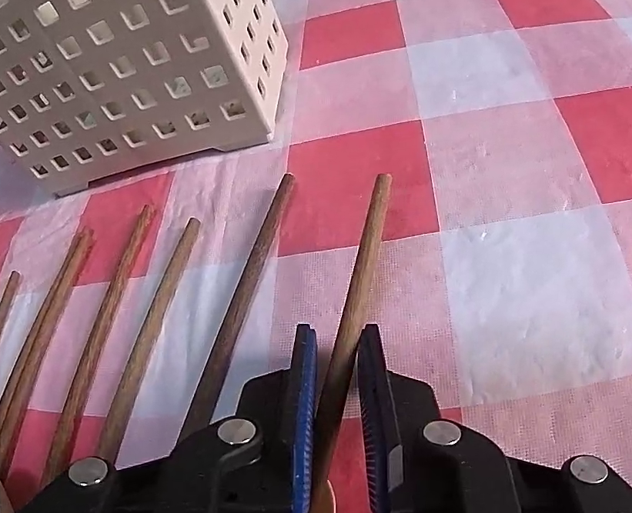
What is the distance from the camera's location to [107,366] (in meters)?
0.161

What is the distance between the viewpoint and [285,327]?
0.486ft

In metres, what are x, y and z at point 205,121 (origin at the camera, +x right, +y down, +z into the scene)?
(-0.048, -0.057, 0.194)

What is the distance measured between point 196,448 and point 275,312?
0.263 feet

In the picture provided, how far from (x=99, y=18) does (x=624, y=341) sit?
0.203 meters

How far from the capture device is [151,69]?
168mm

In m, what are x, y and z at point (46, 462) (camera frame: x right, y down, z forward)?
(-0.099, 0.077, 0.143)

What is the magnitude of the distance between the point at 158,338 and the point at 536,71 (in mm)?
187

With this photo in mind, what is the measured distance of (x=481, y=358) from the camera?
12.3cm

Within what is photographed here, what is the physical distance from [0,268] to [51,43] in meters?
0.133

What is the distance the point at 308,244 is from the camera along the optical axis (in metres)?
0.164

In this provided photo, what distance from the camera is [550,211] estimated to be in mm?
141

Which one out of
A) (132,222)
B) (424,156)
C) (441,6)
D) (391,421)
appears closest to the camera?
(391,421)

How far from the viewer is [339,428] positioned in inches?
4.86

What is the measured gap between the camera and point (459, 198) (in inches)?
6.10

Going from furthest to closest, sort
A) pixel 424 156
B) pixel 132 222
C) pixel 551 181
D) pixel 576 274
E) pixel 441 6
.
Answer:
1. pixel 441 6
2. pixel 132 222
3. pixel 424 156
4. pixel 551 181
5. pixel 576 274

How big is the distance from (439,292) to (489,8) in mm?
170

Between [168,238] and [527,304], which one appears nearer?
[527,304]

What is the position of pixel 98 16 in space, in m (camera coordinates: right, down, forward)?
(-0.081, -0.087, 0.146)

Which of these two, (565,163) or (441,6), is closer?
(565,163)

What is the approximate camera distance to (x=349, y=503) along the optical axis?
4.42 inches

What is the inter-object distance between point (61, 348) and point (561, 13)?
0.284m

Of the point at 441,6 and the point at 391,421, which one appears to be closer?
the point at 391,421
